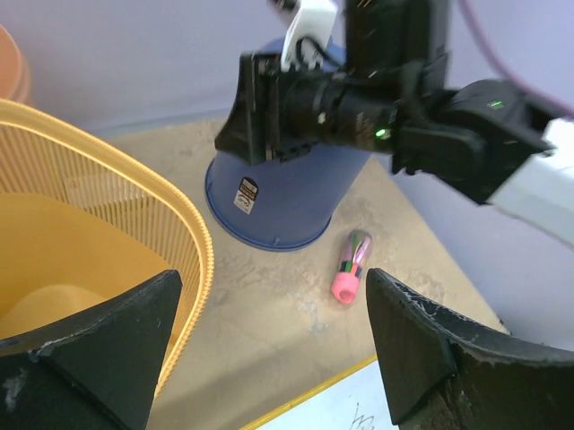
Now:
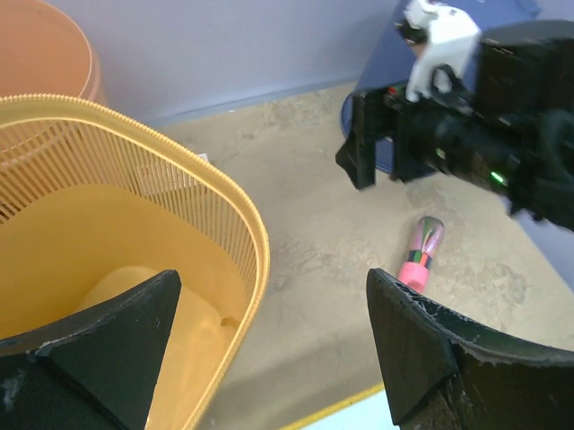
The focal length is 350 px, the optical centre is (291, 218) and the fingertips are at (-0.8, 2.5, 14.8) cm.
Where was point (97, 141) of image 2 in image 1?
[30, 146]
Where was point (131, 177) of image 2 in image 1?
[63, 187]
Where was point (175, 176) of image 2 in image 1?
[110, 189]
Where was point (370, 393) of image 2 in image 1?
[310, 396]
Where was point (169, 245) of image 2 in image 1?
[104, 259]
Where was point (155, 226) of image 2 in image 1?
[90, 237]
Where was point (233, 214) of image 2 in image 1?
[175, 222]
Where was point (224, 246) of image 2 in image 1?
[165, 258]
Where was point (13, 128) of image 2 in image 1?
out of view
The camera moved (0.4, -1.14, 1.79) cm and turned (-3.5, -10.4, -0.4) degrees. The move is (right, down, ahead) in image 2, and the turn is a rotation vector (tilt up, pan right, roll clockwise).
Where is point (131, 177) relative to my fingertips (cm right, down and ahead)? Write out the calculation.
Same point in image 1: (63, 187)
Lens distortion: small
Without the rotation = (63, 187) rotated by (3.5, 10.4, 0.4) degrees = (144, 168)
Disparity in x = 144 - 131 = 13 px
Pixels from centre = 144 - 291 = -147 px
Depth = (focal length * move right - pixels from centre * move ahead) / disparity = (350 * 0.4 - (-147) * 1.79) / 13 = (140 - (-263.13)) / 13 = 403.13 / 13 = 31.0 cm
Right of the camera = (x - centre x) * depth / focal length = (131 - 291) * 31.0 / 350 = -14.2 cm
Down from the camera = (y - centre y) * depth / focal length = (177 - 218) * 31.0 / 350 = -3.6 cm
Offset = (right, down, depth) - fingertips = (-14.2, -3.6, 31.0) - (-0.8, 2.5, 14.8) = (-13.4, -6.1, 16.2) cm
Would closing now pinch that exact spot? no
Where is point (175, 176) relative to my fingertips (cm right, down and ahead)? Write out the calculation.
Same point in image 1: (110, 189)
Lens distortion: small
Without the rotation = (110, 189) rotated by (3.5, 10.4, 0.4) degrees = (184, 169)
Disparity in x = 184 - 175 = 9 px, too small to triangulate
Depth by eye: about 26.9 cm
Right of the camera = (x - centre x) * depth / focal length = (175 - 291) * 26.9 / 350 = -8.9 cm
Down from the camera = (y - centre y) * depth / focal length = (176 - 218) * 26.9 / 350 = -3.2 cm
Offset = (right, down, depth) - fingertips = (-8.9, -3.2, 26.9) - (-0.8, 2.5, 14.8) = (-8.1, -5.7, 12.1) cm
Would closing now pinch that exact spot? no
